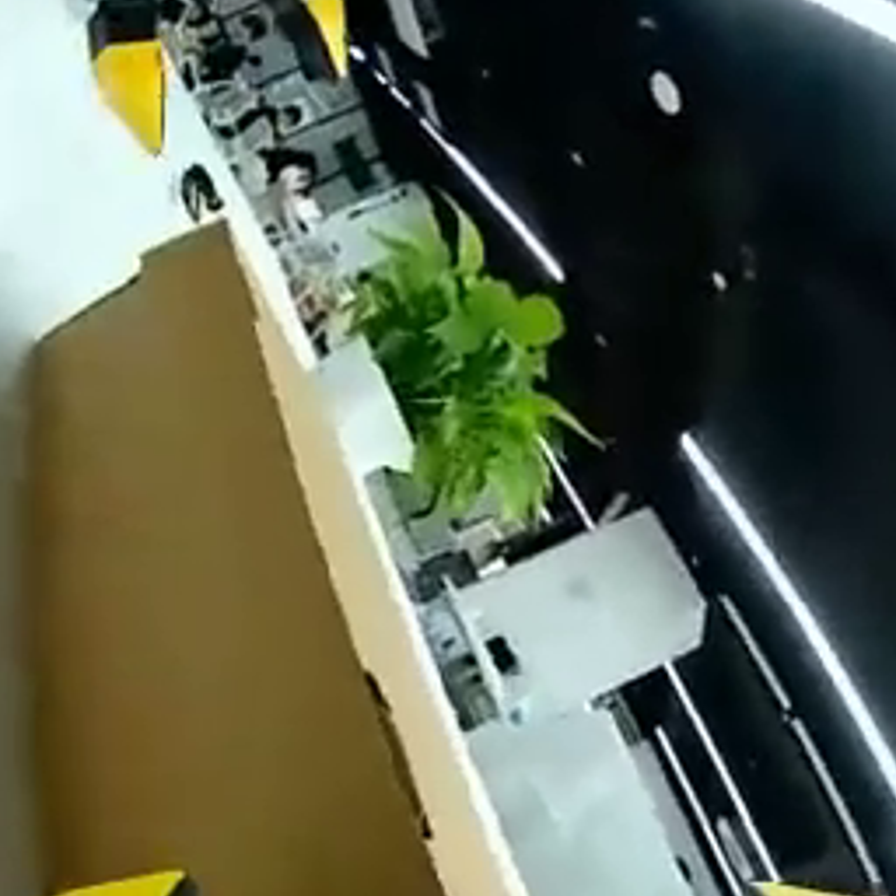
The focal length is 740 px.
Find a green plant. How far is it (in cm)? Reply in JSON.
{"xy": [460, 344], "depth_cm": 75.2}
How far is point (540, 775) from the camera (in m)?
1.205
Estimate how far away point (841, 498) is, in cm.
311.0
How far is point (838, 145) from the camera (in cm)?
208.0
